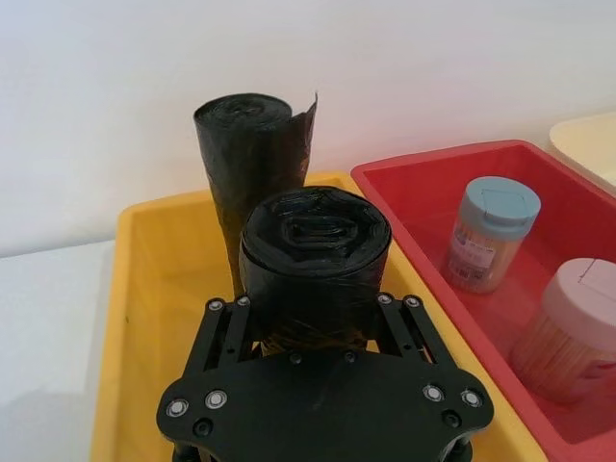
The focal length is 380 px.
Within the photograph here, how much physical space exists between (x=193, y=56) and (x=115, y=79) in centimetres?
6.5

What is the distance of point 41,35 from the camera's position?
0.274 metres

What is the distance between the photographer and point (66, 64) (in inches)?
11.36

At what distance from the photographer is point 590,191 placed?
0.322m

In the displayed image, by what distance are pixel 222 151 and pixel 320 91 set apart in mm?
194

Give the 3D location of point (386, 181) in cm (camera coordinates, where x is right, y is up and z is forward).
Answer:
(7.5, 4.8, 35.6)

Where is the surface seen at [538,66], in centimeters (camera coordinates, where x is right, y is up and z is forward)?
(24.0, 17.2, 38.9)

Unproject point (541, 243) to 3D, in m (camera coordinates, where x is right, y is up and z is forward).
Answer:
(0.234, -0.010, 0.375)

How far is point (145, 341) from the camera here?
259mm

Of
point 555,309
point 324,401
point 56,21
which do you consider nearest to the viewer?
point 324,401

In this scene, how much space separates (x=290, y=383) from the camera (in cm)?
11.2

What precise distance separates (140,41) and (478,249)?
12.16 inches

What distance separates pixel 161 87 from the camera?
315mm

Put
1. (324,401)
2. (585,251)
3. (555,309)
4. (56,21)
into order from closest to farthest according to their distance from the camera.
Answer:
1. (324,401)
2. (555,309)
3. (56,21)
4. (585,251)

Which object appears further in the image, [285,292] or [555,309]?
[555,309]

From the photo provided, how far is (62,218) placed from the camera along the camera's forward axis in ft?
1.206

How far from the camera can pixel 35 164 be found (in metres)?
0.330

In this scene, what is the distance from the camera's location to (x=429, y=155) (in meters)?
0.362

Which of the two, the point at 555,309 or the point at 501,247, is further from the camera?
the point at 501,247

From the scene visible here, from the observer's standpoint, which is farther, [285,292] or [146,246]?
[146,246]

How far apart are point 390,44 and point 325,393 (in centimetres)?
32.1

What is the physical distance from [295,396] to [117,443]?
0.120 metres

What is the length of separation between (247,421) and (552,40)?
1.474 feet
